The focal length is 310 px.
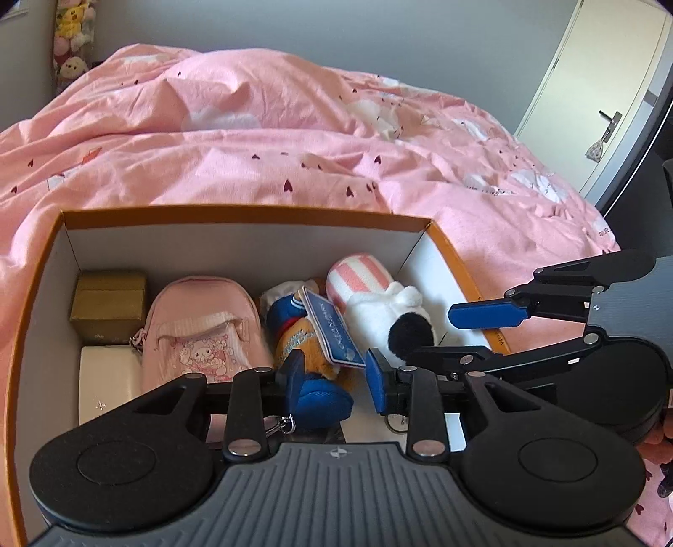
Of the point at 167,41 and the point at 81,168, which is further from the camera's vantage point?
the point at 167,41

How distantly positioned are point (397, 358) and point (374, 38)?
1.98 metres

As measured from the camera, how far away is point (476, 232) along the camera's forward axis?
319 millimetres

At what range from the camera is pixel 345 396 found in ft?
0.62

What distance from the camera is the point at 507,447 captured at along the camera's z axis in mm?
54

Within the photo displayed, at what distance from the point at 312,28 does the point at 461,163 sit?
1.46 m

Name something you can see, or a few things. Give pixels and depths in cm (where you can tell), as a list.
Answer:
- pink pouch (198, 324): 19.2 cm
- pink heart-print duvet (295, 147)
- pink striped hat (359, 277): 24.2 cm
- door (589, 84)
- orange-rimmed cardboard box (253, 213): 20.3 cm
- gold box (109, 303): 17.6 cm

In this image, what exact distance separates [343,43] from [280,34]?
0.37m

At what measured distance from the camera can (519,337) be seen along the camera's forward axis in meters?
0.24

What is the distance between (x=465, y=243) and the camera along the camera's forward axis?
31.6 centimetres

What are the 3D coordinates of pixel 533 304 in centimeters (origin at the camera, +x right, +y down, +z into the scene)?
(11.8, 1.4, 16.2)

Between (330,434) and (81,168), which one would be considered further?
(81,168)

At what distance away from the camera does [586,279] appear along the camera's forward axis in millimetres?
137

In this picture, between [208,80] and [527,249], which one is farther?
[208,80]

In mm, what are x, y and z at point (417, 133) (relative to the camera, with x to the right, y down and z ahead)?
(206, -383, 731)

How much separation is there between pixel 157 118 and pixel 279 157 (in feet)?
0.86

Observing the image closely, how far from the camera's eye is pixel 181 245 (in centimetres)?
20.2

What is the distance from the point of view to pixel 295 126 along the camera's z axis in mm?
491
